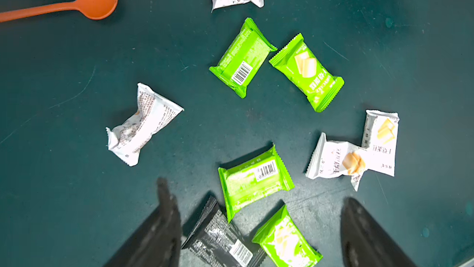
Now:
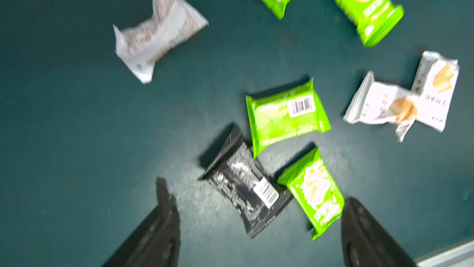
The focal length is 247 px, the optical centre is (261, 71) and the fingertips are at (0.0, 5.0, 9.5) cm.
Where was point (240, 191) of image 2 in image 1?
[217, 255]
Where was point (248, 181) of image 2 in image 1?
[224, 244]
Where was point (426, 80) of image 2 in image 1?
[371, 134]
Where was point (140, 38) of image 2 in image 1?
[127, 133]
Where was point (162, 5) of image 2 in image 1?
[145, 105]
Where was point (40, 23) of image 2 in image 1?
[45, 129]
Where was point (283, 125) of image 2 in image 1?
[251, 189]
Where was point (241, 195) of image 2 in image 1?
[218, 259]
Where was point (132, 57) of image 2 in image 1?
[122, 150]
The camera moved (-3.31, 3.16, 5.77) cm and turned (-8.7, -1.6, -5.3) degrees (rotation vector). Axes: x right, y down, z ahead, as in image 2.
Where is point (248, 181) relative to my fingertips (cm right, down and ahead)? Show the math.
Same point in image 1: (224, 244)
Lens distortion: small
With the camera's turn undone = (224, 244) rotated by (8.7, 1.6, 5.3) degrees = (221, 189)
Shift in x = 221 − 248 = -27 px
Pixels from centre = 221 − 261 = -40 px
Depth = (focal length × move right − pixels from centre × move ahead) ÷ shift = (247 × (-3.31) − (-40) × 5.77) ÷ (-27) = (-817.57 − (-230.8)) ÷ (-27) = -586.77 ÷ (-27) = 21.7 cm
Right of the camera ≈ -1.2 cm
Down from the camera ≈ 9.0 cm
From the fingertips = (right, down, depth) − fingertips = (-1.2, 9.0, 21.7) − (0.0, 5.0, 9.5) = (-1.2, 4.0, 12.2) cm
Would the fingertips close on that exact spot? no
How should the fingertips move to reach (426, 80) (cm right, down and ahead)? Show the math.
Same point in image 1: (371, 134)
Lens distortion: small
With the camera's turn undone = (371, 134) rotated by (8.7, 1.6, 5.3) degrees = (371, 106)
Shift in x = 371 − 426 = -55 px
Pixels from centre = 371 − 261 = 110 px
Depth = (focal length × move right − pixels from centre × move ahead) ÷ shift = (247 × (-3.31) − 110 × 5.77) ÷ (-55) = (-817.57 − 634.7) ÷ (-55) = -1452.27 ÷ (-55) = 26.4 cm
Right of the camera = (x − centre x) × depth ÷ focal length = (426 − 261) × 26.4 ÷ 247 = 17.6 cm
Down from the camera = (y − centre y) × depth ÷ focal length = (80 − 71) × 26.4 ÷ 247 = 1.0 cm
From the fingertips = (right, down, depth) − fingertips = (17.6, 1.0, 26.4) − (0.0, 5.0, 9.5) = (17.6, -4.0, 16.9) cm
Would the fingertips close on that exact spot? no
